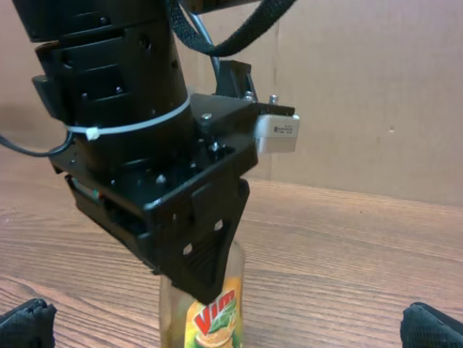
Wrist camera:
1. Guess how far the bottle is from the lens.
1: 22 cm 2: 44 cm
1
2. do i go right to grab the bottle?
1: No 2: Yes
1
